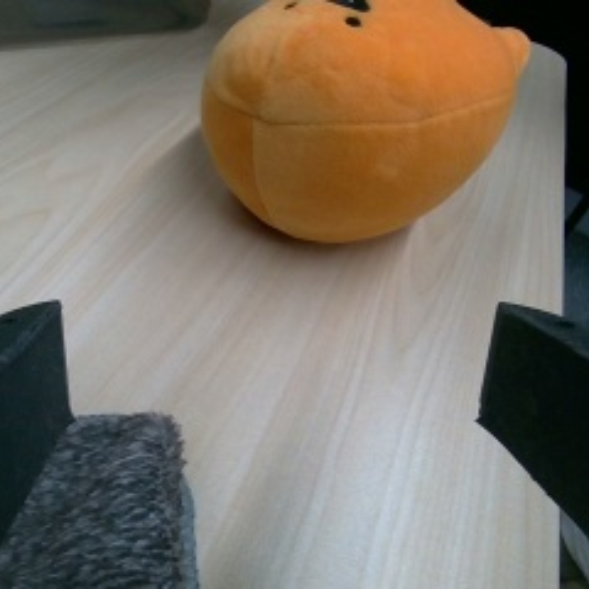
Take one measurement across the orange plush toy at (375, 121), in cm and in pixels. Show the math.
Actual size ~ 12.0 cm
Edges: (202, 121), (504, 121)
Size in the image = 504 - 202 = 302 px
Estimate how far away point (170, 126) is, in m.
0.30
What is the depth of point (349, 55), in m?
0.18
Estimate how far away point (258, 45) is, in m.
0.19
